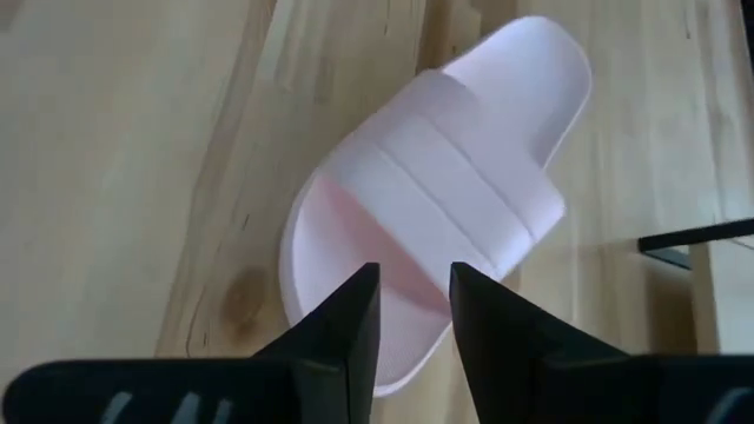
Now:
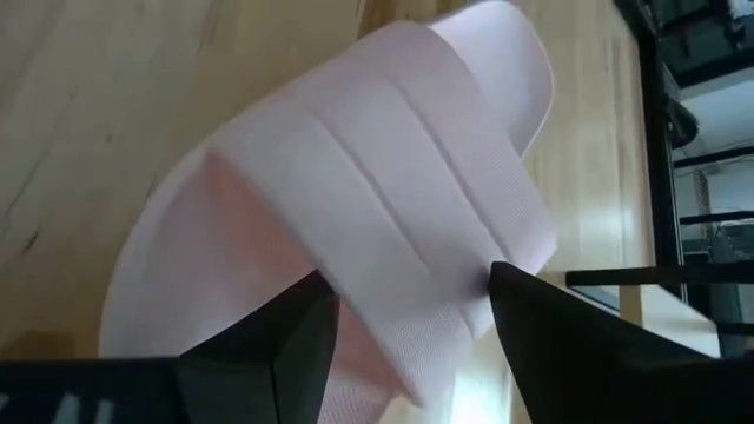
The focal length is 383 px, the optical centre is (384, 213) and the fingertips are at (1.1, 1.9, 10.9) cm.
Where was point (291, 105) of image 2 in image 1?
[364, 141]
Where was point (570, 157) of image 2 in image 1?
[640, 132]
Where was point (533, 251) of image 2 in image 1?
[541, 211]
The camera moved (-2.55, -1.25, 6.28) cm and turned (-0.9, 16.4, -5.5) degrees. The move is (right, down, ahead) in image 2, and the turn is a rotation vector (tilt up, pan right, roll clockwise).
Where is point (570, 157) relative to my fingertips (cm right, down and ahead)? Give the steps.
In image 1: (640, 132)
Lens distortion: small
Without the rotation = (640, 132) rotated by (0.9, -16.4, 5.5) degrees = (510, 154)
Shift in x = 510 − 570 = -60 px
Pixels from centre = 510 − 384 = 126 px
Depth = (focal length × move right − pixels from centre × move ahead) ÷ shift = (383 × (-2.55) − 126 × 6.28) ÷ (-60) = (-976.65 − 791.28) ÷ (-60) = -1767.93 ÷ (-60) = 29.5 cm
Right of the camera = (x − centre x) × depth ÷ focal length = (570 − 384) × 29.5 ÷ 383 = 14.3 cm
Down from the camera = (y − centre y) × depth ÷ focal length = (157 − 213) × 29.5 ÷ 383 = -4.3 cm
Offset = (right, down, depth) − fingertips = (14.3, -4.3, 29.5) − (1.1, 1.9, 10.9) = (13.2, -6.2, 18.6) cm
Between the fingers? no
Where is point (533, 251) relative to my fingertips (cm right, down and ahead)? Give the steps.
In image 1: (541, 211)
Lens distortion: small
Without the rotation = (541, 211) rotated by (0.9, -16.4, 5.5) degrees = (423, 214)
Shift in x = 423 − 533 = -110 px
Pixels from centre = 423 − 384 = 39 px
Depth = (focal length × move right − pixels from centre × move ahead) ÷ shift = (383 × (-2.55) − 39 × 6.28) ÷ (-110) = (-976.65 − 244.92) ÷ (-110) = -1221.57 ÷ (-110) = 11.1 cm
Right of the camera = (x − centre x) × depth ÷ focal length = (533 − 384) × 11.1 ÷ 383 = 4.3 cm
Down from the camera = (y − centre y) × depth ÷ focal length = (251 − 213) × 11.1 ÷ 383 = 1.1 cm
Offset = (right, down, depth) − fingertips = (4.3, 1.1, 11.1) − (1.1, 1.9, 10.9) = (3.2, -0.8, 0.2) cm
Between the fingers? maybe
